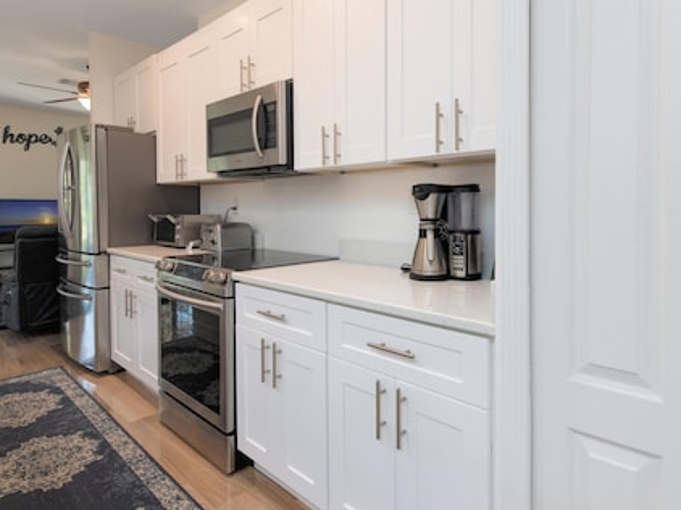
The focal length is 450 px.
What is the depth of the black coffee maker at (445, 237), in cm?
178.4
